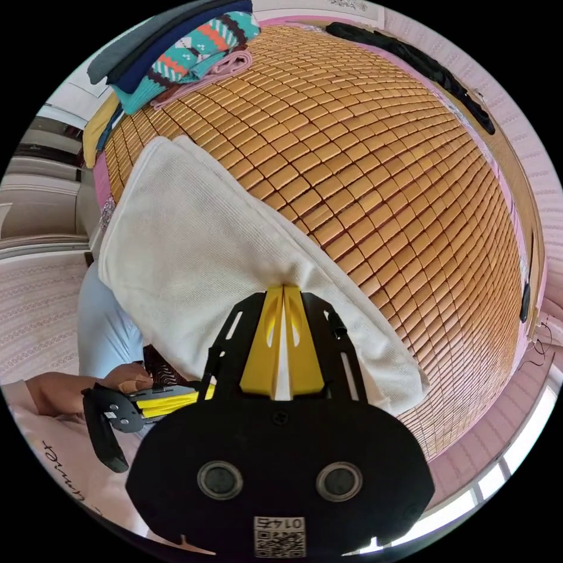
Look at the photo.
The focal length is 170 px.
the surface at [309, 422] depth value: 4.1 cm
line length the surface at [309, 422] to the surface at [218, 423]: 3.0 cm
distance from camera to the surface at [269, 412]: 4.4 cm
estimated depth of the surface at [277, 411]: 4.5 cm
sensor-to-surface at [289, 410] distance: 4.5 cm
